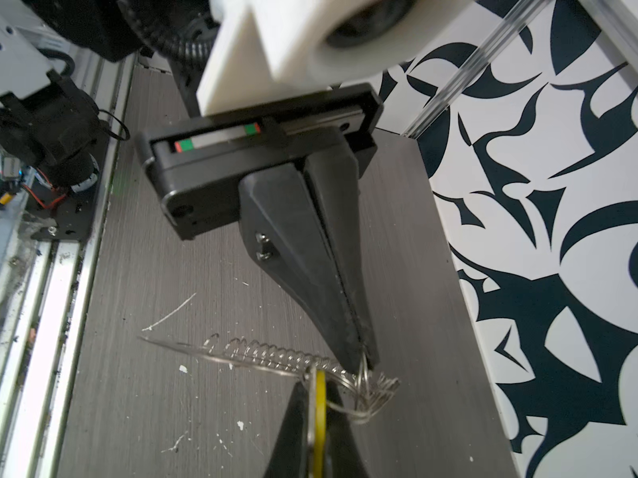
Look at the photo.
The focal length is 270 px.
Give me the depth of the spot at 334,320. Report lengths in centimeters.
9.9 cm
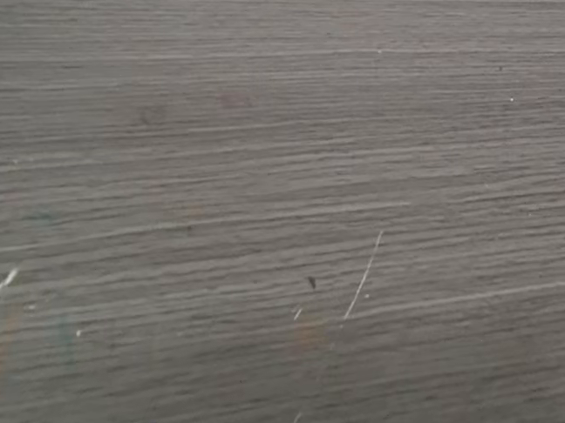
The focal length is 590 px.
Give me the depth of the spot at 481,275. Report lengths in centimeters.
17.5 cm
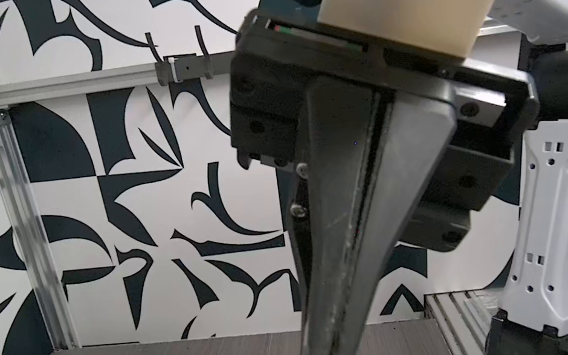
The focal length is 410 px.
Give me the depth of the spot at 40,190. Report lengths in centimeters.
76.6 cm
